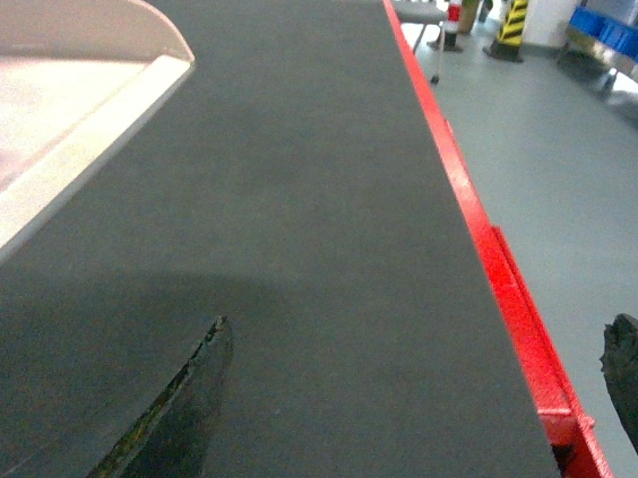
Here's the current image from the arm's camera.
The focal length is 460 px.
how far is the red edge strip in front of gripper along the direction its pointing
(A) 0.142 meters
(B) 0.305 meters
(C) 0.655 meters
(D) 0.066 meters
(A) 0.142 meters
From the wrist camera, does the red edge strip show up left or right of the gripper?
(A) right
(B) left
(A) right
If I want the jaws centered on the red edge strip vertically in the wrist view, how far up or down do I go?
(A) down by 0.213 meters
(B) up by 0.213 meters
(A) down by 0.213 meters
